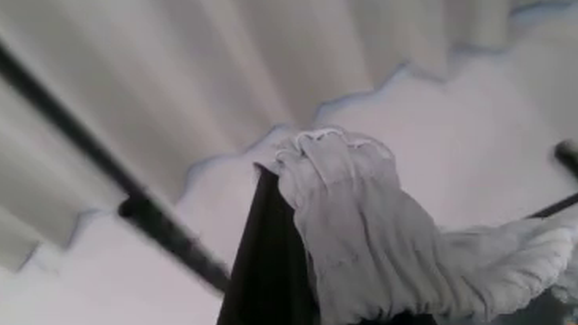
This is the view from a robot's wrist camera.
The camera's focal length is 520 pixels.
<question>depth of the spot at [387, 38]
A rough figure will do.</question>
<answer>1.4 m</answer>
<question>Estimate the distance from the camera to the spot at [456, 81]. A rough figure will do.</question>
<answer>1.4 m</answer>
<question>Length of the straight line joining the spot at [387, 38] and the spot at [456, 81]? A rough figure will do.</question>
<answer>0.2 m</answer>
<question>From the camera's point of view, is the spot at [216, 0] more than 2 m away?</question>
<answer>no</answer>
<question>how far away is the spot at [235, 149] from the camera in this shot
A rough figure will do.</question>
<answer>1.5 m</answer>
